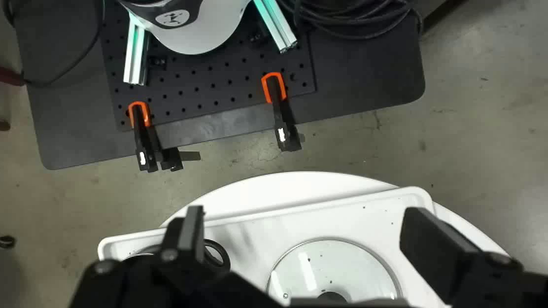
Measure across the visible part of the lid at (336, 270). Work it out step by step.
Real size ~ 21.0 cm
Edges: (273, 268), (388, 272)
Apparent size = sqrt((388 - 273)**2 + (272 - 268)**2) = 115 px
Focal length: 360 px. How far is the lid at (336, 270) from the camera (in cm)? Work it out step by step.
Depth = focal length * real size / apparent size = 360 * 21.0 / 115 = 65.7 cm
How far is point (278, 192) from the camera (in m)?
0.695
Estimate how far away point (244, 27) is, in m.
0.537
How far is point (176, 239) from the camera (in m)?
0.130
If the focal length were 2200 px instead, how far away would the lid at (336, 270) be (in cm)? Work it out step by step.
Depth = focal length * real size / apparent size = 2200 * 21.0 / 115 = 401.7 cm
